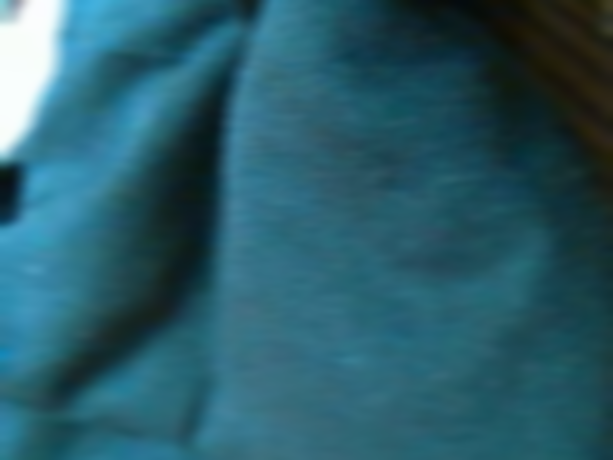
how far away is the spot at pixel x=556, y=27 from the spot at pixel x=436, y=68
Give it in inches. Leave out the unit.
1.4

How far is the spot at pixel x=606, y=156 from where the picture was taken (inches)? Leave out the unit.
3.2

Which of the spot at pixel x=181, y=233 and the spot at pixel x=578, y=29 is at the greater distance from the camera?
spot at pixel x=181, y=233

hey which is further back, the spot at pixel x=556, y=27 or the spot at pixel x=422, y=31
spot at pixel x=556, y=27

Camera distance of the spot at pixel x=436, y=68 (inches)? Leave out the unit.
2.7

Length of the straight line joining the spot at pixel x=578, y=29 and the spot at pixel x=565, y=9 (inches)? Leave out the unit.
0.2

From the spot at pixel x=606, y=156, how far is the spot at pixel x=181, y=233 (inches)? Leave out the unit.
3.6

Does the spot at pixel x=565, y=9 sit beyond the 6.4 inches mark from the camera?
Nope

